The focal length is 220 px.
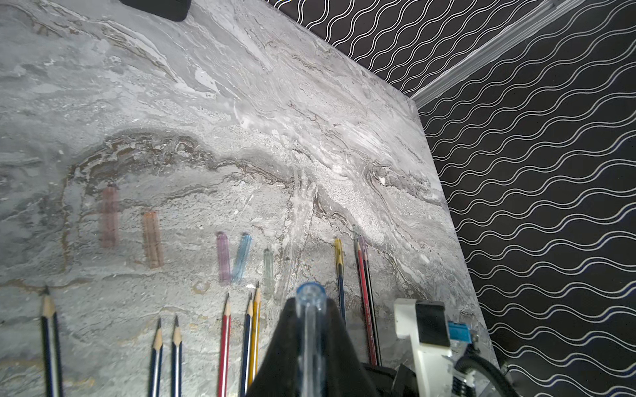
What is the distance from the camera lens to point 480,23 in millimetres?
547

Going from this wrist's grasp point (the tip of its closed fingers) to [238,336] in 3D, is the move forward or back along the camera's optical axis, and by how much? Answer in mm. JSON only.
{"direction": "forward", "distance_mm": 117}

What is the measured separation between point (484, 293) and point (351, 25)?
698 mm

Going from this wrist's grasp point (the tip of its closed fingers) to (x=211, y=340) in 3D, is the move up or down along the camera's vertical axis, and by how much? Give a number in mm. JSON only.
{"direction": "down", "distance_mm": 78}

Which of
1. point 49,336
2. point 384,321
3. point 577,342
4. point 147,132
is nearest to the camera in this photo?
point 49,336

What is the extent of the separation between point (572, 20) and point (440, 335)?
2.382 feet

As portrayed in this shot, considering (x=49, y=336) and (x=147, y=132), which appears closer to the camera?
(x=49, y=336)

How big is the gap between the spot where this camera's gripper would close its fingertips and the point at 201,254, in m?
0.162

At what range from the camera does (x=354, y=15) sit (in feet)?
1.633

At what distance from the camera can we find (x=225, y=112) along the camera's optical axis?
283 millimetres

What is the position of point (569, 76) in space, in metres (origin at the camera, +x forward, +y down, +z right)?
(0.487, -0.229, 0.563)

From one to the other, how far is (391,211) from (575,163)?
404mm

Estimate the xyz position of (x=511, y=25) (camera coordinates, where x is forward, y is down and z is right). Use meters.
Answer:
(0.559, -0.383, 0.503)

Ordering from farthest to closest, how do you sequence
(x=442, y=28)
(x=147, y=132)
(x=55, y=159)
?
1. (x=442, y=28)
2. (x=147, y=132)
3. (x=55, y=159)

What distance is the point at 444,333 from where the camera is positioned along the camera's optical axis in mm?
201

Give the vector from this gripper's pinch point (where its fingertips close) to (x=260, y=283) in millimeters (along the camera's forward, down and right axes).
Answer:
(146, 46, -57)

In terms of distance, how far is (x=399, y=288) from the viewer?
0.382 metres

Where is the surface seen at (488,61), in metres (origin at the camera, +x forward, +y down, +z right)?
(0.618, -0.330, 0.490)

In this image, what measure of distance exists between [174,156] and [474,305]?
26.29 inches

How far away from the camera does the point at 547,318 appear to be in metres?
0.470

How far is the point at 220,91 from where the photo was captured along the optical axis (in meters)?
0.287

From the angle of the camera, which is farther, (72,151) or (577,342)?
(577,342)

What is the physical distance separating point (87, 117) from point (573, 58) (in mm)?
849

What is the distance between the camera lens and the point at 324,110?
1.362ft

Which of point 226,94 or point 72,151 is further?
point 226,94

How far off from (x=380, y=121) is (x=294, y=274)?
0.409 m

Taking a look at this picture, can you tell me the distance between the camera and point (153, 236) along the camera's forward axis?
0.639 ft
